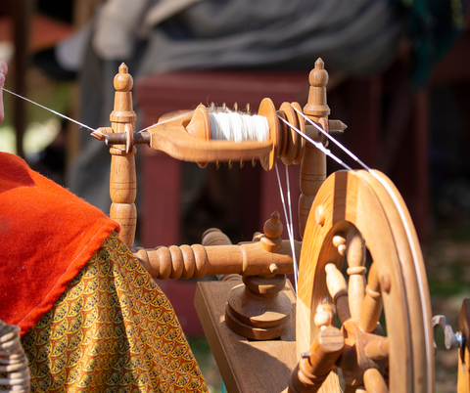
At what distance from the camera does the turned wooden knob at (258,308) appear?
Depth: 134 cm.
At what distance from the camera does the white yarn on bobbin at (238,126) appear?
Depth: 117 cm.
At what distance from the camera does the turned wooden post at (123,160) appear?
Depth: 126 cm.
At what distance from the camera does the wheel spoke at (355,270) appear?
Depth: 108 cm.
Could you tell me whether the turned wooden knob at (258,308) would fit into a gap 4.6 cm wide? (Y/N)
N
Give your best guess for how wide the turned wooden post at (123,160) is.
It measures about 3 cm.
